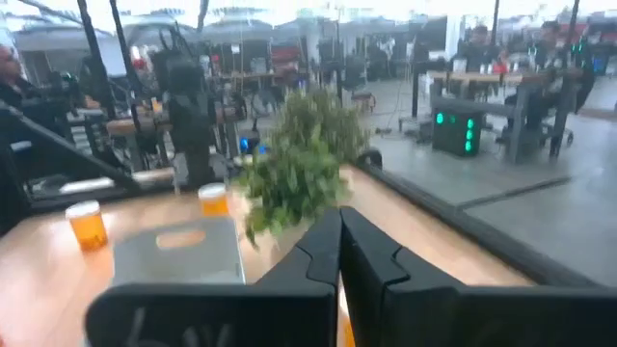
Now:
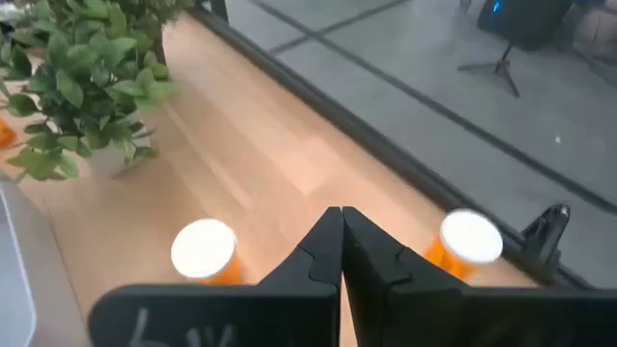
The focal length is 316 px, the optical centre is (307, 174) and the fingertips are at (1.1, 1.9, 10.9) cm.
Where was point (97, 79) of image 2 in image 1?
[307, 177]
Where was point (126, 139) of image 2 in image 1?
[312, 220]
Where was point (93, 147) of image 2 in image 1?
[290, 222]
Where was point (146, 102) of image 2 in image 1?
[331, 199]
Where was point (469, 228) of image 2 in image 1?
out of view
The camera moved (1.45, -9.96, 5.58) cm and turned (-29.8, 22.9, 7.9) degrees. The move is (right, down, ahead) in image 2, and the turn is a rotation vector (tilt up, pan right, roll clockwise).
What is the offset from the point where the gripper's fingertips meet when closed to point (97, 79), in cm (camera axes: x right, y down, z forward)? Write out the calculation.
Same point in image 1: (307, 177)
Lens distortion: small
Without the rotation = (307, 177) rotated by (29.8, -22.9, -7.9) degrees = (147, -3)
Disparity in y = -3 - 79 = -82 px
Pixels from centre = -3 - 174 = -177 px
Depth = (focal length * move down - pixels from centre * move ahead) / disparity = (316 * (-9.96) - (-177) * 5.58) / (-82) = (-3147.36 - (-987.66)) / (-82) = -2159.7 / (-82) = 26.3 cm
Right of the camera ≈ -17.7 cm
Down from the camera ≈ -8.0 cm
From the fingertips = (right, down, depth) - fingertips = (-17.7, -8.0, 26.3) - (1.1, 1.9, 10.9) = (-18.8, -9.9, 15.4) cm
Between the fingers? no
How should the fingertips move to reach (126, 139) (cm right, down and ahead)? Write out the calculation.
Same point in image 1: (312, 220)
Lens distortion: small
Without the rotation = (312, 220) rotated by (29.8, -22.9, -7.9) degrees = (167, 53)
Disparity in y = 53 - 139 = -86 px
Pixels from centre = 53 - 174 = -121 px
Depth = (focal length * move down - pixels from centre * move ahead) / disparity = (316 * (-9.96) - (-121) * 5.58) / (-86) = (-3147.36 - (-675.18)) / (-86) = -2472.18 / (-86) = 28.7 cm
Right of the camera ≈ -16.6 cm
Down from the camera ≈ -3.2 cm
From the fingertips = (right, down, depth) - fingertips = (-16.6, -3.2, 28.7) - (1.1, 1.9, 10.9) = (-17.7, -5.1, 17.8) cm
Between the fingers? no
